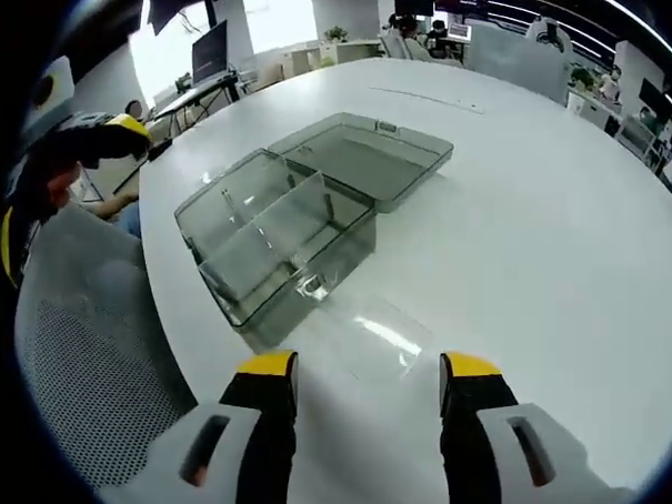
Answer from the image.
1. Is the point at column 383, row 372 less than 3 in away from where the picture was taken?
No.
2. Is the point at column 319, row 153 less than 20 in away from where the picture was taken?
Yes.
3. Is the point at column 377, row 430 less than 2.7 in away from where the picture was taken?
No.
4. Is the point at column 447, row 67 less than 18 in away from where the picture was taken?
No.
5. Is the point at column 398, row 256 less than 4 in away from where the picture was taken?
No.
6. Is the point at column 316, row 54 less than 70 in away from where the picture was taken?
No.
